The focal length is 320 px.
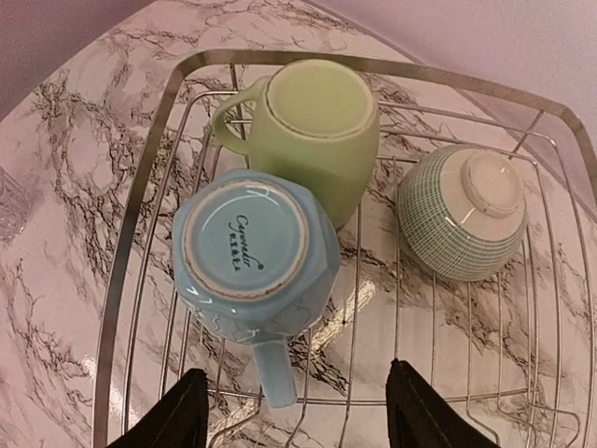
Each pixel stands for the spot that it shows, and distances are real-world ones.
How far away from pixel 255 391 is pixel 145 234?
159 millimetres

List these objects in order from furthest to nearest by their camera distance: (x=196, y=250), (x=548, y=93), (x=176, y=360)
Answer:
(x=548, y=93) > (x=176, y=360) > (x=196, y=250)

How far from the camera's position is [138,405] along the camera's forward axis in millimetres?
210

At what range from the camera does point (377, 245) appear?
256mm

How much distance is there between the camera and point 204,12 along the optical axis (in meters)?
0.377

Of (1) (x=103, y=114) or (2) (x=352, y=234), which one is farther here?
(1) (x=103, y=114)

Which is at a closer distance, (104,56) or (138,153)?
(138,153)

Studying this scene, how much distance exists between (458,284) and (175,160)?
0.277 m

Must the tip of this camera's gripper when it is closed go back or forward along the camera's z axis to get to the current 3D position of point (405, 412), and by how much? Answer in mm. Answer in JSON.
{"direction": "back", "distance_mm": 19}

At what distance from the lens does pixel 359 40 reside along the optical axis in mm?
348

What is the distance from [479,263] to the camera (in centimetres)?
19.5

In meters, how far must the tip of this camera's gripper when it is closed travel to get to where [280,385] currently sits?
0.049

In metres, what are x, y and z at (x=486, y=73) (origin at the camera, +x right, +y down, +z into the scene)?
(0.224, -0.170, 0.294)

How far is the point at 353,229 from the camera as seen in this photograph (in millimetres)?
262

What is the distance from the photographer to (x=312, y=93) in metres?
0.151

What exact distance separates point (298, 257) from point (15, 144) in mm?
432

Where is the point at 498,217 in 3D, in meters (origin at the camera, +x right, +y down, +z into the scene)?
(0.137, -0.003, 0.182)

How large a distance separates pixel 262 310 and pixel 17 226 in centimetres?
33.1

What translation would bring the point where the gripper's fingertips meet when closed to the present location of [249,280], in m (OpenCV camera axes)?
(-0.016, -0.031, 0.017)

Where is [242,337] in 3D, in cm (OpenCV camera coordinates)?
(-1.9, 4.6, 12.2)

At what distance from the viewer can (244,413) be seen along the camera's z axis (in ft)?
0.691

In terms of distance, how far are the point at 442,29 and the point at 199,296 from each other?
37.2 centimetres

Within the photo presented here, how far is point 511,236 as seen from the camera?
18.6cm

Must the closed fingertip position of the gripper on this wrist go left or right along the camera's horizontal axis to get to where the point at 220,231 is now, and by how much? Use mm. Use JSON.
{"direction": "left", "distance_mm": 27}

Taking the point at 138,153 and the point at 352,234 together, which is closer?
the point at 352,234

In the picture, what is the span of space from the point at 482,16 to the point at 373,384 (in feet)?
1.197

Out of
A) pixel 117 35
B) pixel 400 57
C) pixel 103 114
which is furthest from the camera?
pixel 117 35
